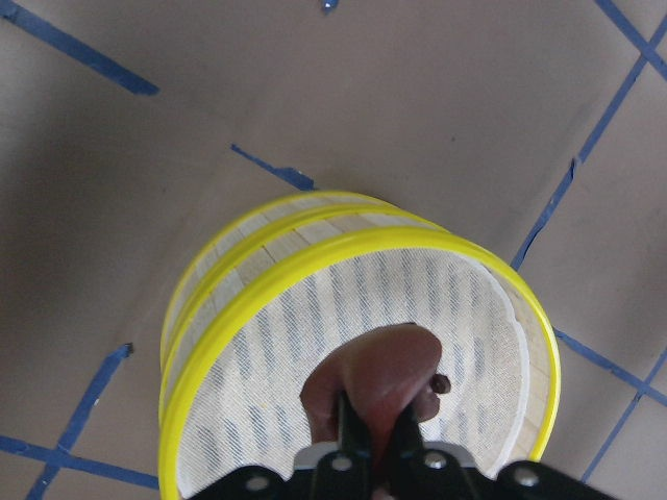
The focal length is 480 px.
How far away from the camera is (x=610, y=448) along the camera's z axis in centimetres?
50.7

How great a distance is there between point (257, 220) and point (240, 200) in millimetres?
29

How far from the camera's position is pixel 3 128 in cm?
26.2

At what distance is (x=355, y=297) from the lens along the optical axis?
258 millimetres

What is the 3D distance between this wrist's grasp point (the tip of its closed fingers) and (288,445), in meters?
0.126

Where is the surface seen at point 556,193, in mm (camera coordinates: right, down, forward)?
(180, -48, 396)

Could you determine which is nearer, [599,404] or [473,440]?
[473,440]

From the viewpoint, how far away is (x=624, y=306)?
1.503 ft

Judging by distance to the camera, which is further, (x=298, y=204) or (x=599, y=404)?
(x=599, y=404)

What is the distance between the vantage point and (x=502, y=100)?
1.174 feet

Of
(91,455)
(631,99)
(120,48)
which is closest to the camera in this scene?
(120,48)

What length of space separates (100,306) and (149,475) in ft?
0.434

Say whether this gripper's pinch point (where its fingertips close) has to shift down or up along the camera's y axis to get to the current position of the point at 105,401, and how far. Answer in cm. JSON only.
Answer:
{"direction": "down", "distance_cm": 4.1}

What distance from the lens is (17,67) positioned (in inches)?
10.11

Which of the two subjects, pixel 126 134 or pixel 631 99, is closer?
pixel 126 134

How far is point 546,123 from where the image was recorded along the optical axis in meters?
0.376

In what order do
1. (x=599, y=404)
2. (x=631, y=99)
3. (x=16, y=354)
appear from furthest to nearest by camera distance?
(x=599, y=404), (x=631, y=99), (x=16, y=354)

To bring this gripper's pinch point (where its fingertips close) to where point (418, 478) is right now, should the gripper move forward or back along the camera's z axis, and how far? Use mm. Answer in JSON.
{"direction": "back", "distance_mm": 52}

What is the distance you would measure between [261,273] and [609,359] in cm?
40.3

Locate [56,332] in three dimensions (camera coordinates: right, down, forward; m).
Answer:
(-0.173, 0.050, 0.298)

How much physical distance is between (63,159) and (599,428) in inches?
20.91

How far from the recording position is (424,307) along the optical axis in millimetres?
275

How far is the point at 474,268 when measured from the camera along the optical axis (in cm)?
26.6

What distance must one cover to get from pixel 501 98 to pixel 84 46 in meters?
0.276

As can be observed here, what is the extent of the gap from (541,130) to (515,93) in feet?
0.128

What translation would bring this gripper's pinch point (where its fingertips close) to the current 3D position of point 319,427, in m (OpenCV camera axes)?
(-0.018, 0.000, -0.004)

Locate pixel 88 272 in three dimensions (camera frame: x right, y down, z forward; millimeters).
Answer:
(-152, 13, 295)
